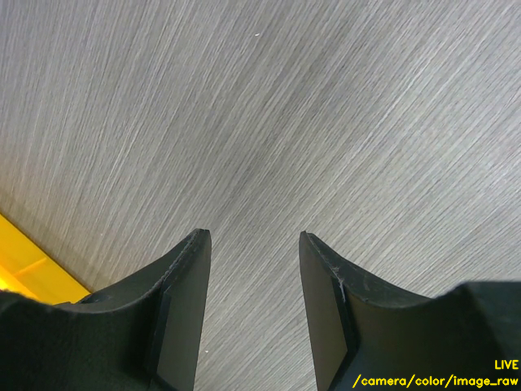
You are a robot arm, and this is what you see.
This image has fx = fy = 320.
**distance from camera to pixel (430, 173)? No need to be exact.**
8 inches

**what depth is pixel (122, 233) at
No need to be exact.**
13 inches

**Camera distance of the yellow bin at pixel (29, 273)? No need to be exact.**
13 inches

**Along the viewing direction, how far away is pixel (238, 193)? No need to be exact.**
10 inches

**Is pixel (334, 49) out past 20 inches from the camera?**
no

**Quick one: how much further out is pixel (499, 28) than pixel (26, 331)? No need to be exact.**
6 inches

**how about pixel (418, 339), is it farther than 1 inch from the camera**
yes

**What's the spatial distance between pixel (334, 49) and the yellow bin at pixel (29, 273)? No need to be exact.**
14 inches

